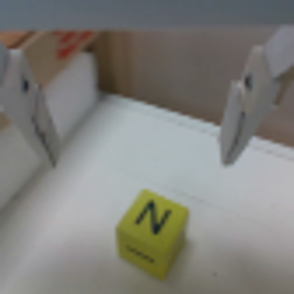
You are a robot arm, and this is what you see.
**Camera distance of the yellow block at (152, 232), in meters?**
It's about 0.217m away.

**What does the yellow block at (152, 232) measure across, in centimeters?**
3.5cm

